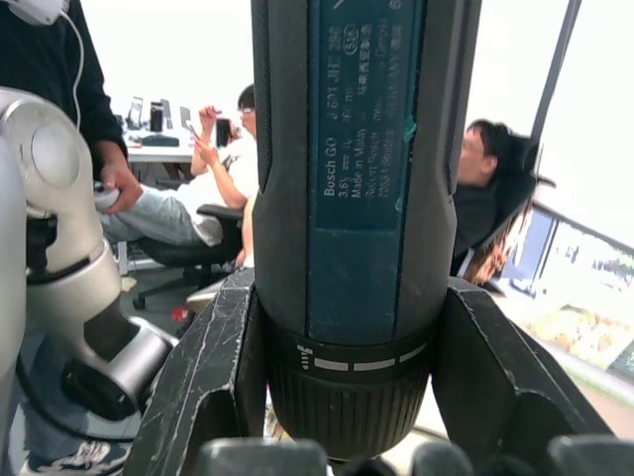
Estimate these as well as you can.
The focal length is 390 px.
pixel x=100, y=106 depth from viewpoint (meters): 0.83
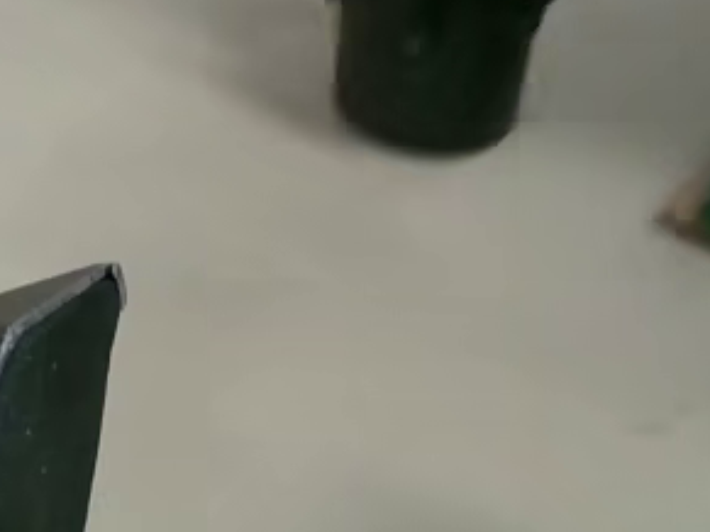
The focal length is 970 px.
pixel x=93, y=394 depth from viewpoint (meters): 0.09
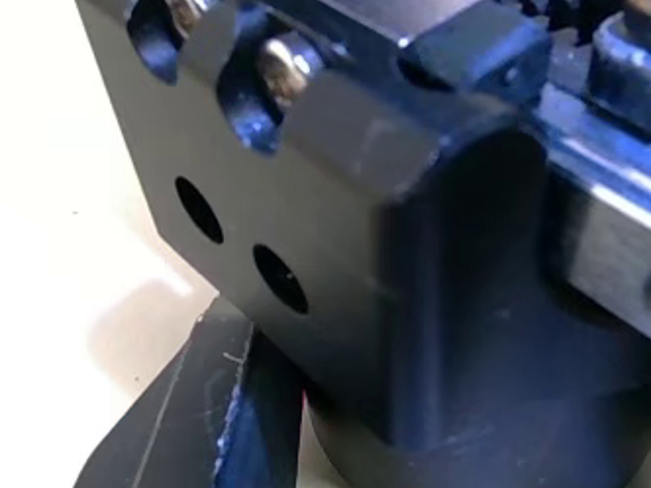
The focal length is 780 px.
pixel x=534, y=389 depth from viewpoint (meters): 0.06
